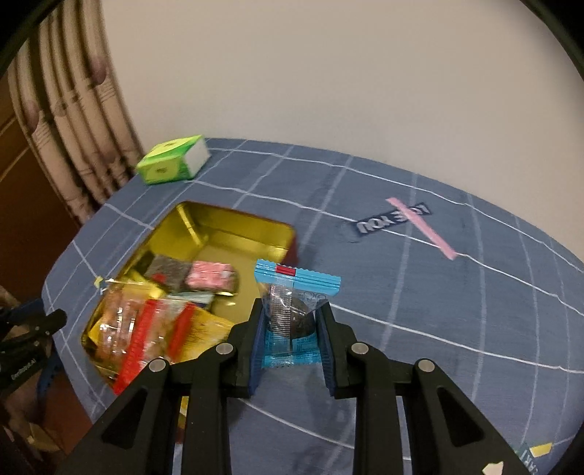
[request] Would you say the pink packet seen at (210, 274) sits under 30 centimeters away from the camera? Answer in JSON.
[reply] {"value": true}
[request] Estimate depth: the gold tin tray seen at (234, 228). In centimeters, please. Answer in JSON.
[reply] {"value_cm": 28.4}
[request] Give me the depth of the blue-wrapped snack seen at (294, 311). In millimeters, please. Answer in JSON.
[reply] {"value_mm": 106}
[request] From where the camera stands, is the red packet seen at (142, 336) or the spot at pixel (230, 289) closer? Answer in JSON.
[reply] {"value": "red packet seen at (142, 336)"}
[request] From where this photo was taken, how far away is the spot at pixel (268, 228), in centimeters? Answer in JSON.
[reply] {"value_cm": 25.2}
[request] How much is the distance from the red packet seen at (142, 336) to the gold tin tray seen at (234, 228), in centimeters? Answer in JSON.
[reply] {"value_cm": 17.3}
